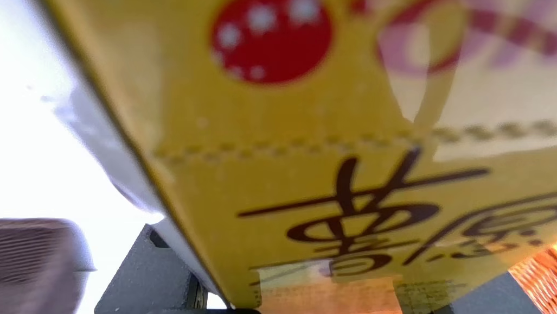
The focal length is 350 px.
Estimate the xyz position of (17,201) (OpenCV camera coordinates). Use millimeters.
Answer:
(-312, 54, 406)

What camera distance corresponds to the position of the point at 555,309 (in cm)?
30.8

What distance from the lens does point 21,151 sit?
13.97 inches

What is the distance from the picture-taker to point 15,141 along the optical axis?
347 mm

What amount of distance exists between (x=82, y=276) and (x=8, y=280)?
4.06 inches

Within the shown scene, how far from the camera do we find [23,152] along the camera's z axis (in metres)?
0.356

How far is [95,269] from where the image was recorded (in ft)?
1.575

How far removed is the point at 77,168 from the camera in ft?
1.189

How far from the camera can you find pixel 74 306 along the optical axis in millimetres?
437

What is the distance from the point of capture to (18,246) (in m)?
0.439

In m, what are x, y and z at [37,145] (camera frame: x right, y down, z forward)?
(-0.247, -0.011, 0.348)

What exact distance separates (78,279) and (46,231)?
0.080 meters

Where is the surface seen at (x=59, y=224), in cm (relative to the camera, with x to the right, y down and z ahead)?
(-27.1, 8.3, 42.3)

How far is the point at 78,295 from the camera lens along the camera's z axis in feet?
1.466
